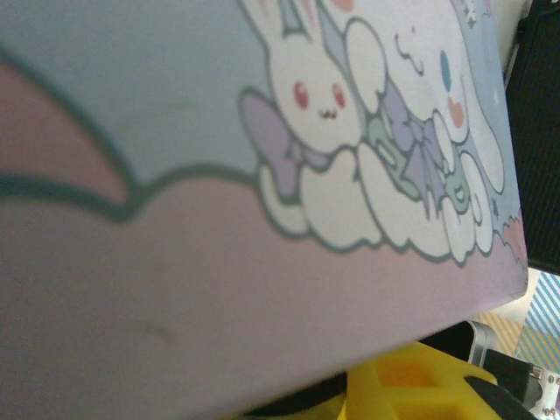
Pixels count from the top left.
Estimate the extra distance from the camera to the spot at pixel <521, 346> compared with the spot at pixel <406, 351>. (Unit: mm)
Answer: 440 mm
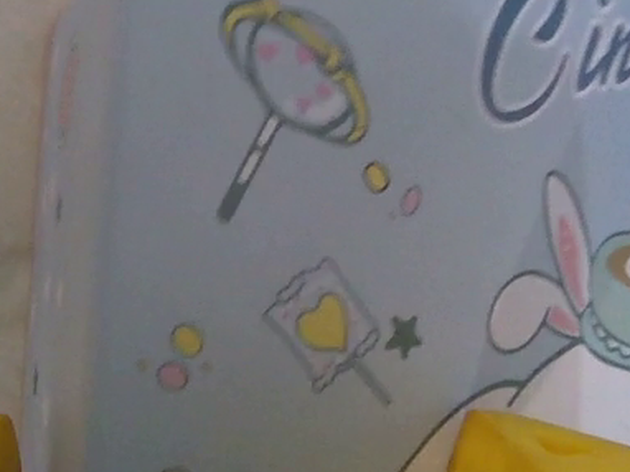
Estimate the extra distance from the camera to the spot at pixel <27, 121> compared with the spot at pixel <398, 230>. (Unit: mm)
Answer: 41 mm
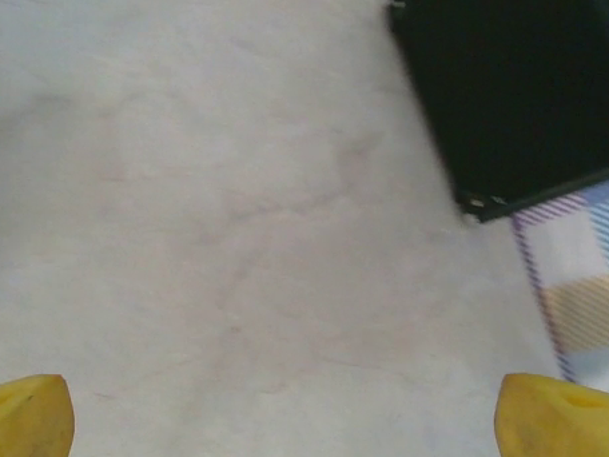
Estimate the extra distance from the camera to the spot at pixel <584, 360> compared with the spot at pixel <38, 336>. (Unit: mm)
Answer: 442 mm
